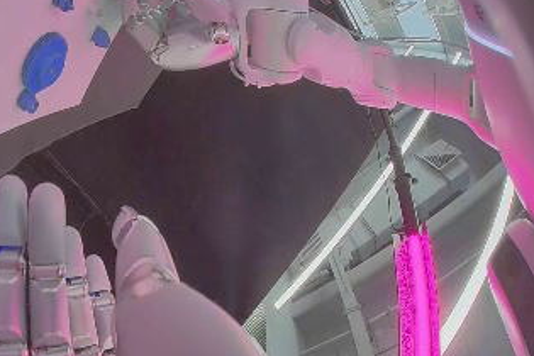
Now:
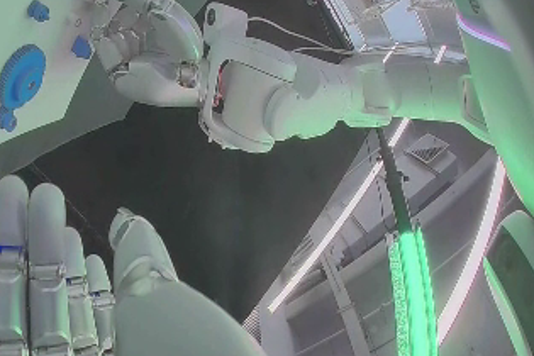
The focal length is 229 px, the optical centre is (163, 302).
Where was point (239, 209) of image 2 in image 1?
[249, 203]
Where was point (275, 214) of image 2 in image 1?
[284, 210]
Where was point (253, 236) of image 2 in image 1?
[261, 231]
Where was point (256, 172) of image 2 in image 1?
[267, 167]
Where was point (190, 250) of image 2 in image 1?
[199, 241]
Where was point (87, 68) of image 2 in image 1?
[104, 57]
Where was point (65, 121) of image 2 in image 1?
[82, 107]
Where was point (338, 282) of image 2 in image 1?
[345, 283]
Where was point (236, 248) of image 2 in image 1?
[244, 242]
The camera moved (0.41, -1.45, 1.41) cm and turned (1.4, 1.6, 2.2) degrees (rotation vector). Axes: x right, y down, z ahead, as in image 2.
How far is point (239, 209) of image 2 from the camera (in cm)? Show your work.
In image 1: (249, 203)
Lens distortion: too large to triangulate
Depth: about 115.7 cm
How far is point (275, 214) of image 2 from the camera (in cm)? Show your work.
In image 1: (284, 210)
Lens distortion: too large to triangulate
Depth: about 117.8 cm
